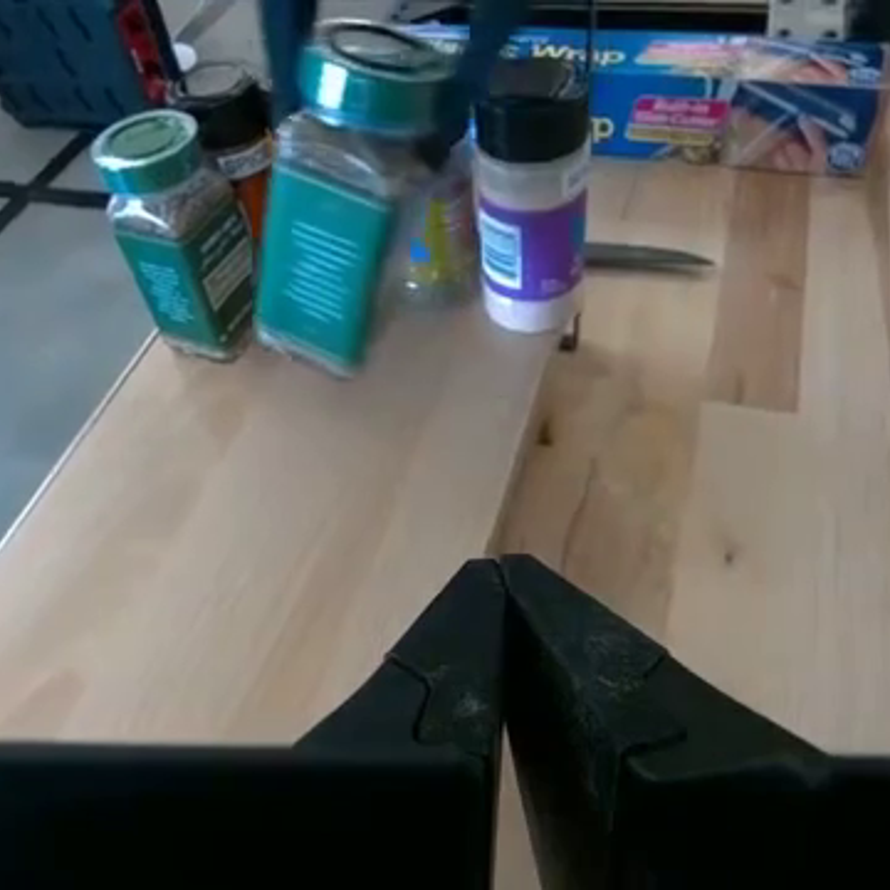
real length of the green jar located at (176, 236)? 109 mm.
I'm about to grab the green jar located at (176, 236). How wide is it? 54 mm.
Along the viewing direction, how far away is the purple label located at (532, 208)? 321 mm.
